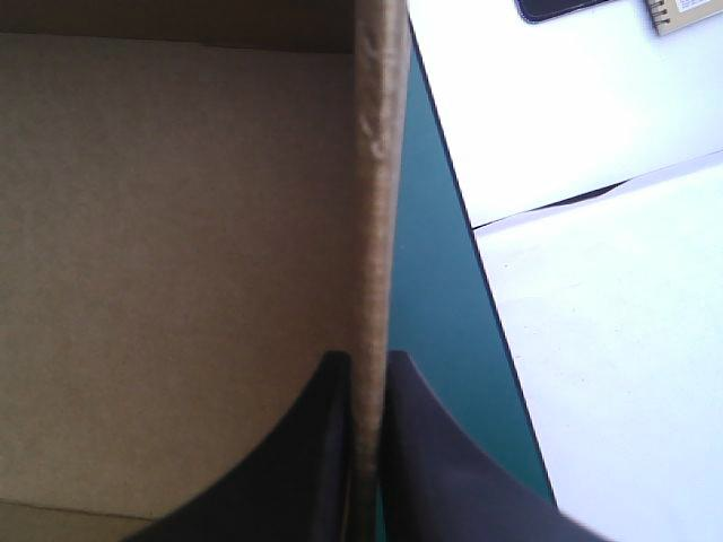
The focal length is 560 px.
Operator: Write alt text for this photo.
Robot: A close-up from a robot's wrist camera looks down over the edge of a brown cardboard box beside a teal surface and white sheets.
Operator: camera-to-pixel (608,263) minus camera-to-pixel (268,78)? Give it in centimetres. Roughly is fine. Reply in plain English.
Robot: Depth-wise, pixel (608,263) exceeds pixel (268,78) by 23 centimeters.
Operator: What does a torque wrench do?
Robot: It tightens a bolt or nut to a set amount of turning force.
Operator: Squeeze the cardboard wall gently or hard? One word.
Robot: Gently
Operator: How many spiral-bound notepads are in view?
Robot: There is one, partly visible in the top right corner.
